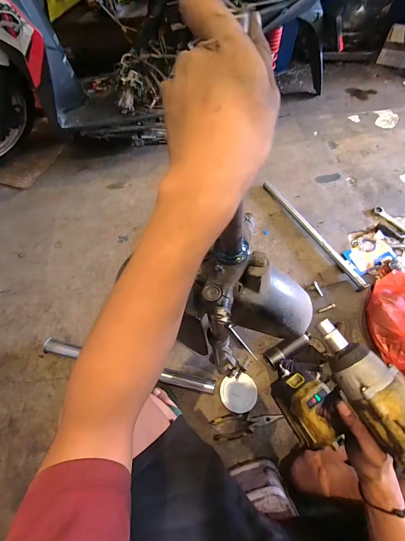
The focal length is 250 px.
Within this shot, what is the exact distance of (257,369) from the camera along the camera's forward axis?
0.73 m

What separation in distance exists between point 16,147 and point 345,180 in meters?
1.50

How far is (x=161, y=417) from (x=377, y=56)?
2.02 metres

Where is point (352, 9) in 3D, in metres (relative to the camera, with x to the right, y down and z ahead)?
(0.894, -1.550, 1.487)

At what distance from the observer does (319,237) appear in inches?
34.94

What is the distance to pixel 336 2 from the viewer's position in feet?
4.86

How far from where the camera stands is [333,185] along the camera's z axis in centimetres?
103.0

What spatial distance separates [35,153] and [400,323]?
1625 mm

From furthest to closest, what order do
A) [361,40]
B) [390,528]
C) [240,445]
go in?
[361,40] → [240,445] → [390,528]

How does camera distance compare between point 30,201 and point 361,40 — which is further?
point 361,40

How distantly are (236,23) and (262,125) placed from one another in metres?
0.06

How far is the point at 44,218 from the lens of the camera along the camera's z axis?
1.05 m

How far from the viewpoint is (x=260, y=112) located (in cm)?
16.3

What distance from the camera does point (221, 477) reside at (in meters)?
0.40

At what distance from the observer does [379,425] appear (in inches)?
10.57

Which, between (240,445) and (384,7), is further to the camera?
(384,7)

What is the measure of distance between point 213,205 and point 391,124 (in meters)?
1.51

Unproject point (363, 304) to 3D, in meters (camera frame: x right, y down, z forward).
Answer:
(0.516, 0.109, 0.798)

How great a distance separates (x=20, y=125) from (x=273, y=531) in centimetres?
154.4

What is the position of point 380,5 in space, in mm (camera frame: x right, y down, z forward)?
(1131, -1683, 1587)

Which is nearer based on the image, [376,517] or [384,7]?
[376,517]

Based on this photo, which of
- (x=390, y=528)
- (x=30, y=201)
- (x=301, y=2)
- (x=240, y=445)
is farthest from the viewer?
(x=30, y=201)

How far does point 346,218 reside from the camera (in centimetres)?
95.5
